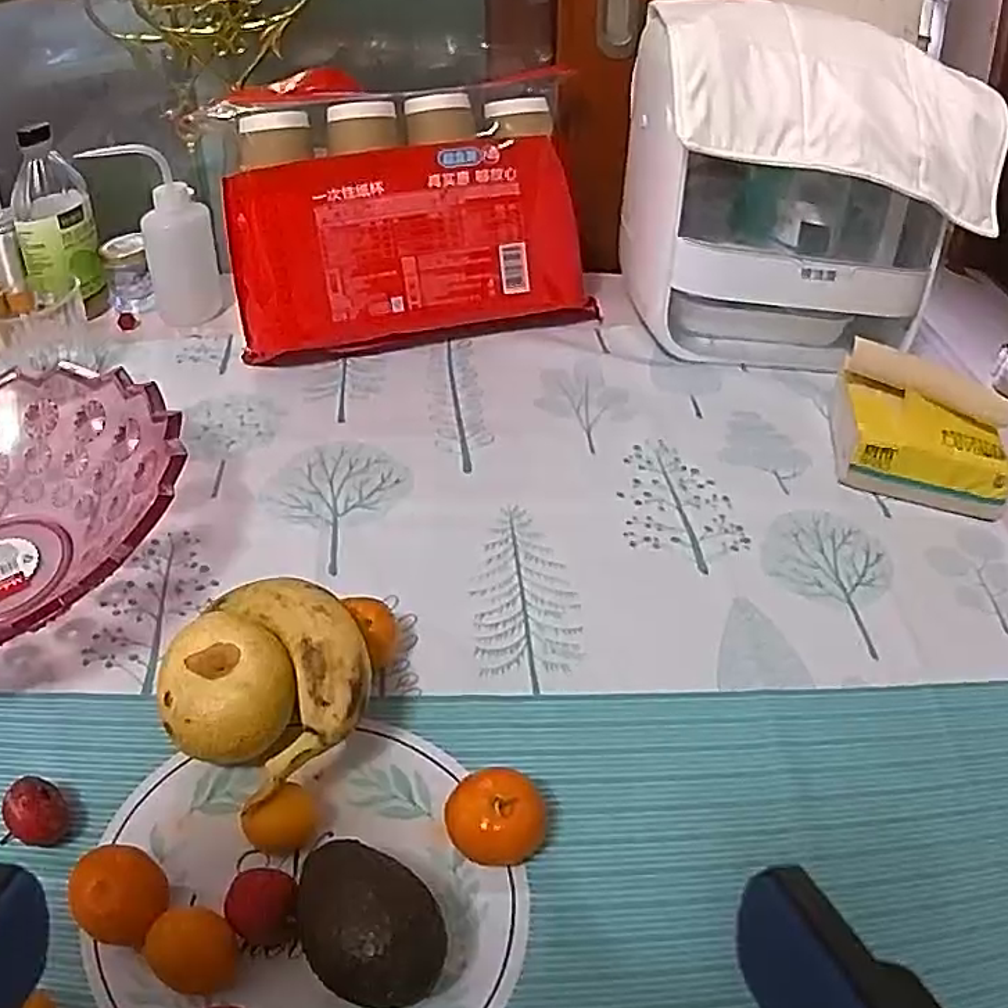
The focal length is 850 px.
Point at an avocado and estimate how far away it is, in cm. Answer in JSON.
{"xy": [370, 919], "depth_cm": 31.2}
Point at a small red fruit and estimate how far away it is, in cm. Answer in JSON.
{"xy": [262, 894], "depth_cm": 34.0}
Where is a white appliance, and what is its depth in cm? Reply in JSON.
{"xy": [802, 155], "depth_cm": 47.0}
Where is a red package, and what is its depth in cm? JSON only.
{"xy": [401, 244], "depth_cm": 60.5}
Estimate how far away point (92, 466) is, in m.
0.539
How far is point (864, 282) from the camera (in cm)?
55.6
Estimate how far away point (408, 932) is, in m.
0.310
